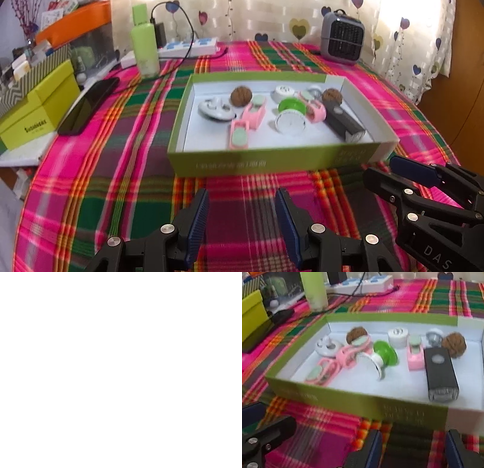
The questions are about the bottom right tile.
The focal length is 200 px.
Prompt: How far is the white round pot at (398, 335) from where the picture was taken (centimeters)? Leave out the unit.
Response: 23.6

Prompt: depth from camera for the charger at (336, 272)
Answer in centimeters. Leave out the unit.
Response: 47.8

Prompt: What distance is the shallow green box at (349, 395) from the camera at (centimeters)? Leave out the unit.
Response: 16.0

